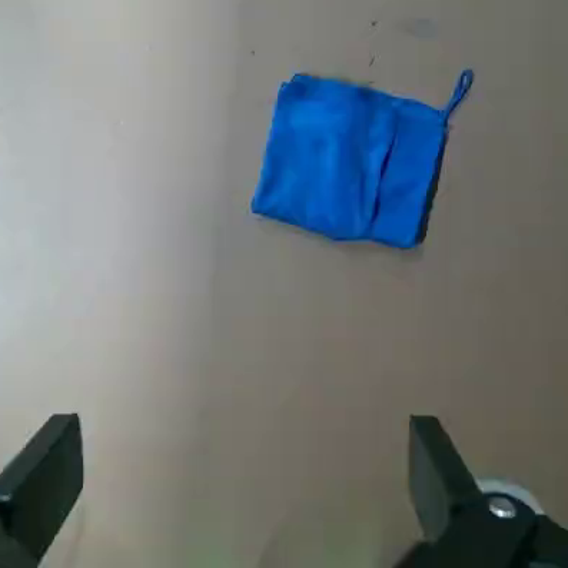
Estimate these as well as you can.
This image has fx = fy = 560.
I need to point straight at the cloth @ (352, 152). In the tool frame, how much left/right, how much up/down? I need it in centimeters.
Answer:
7.9 cm to the right, then 8.2 cm up
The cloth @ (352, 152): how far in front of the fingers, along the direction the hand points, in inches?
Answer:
15.8 in
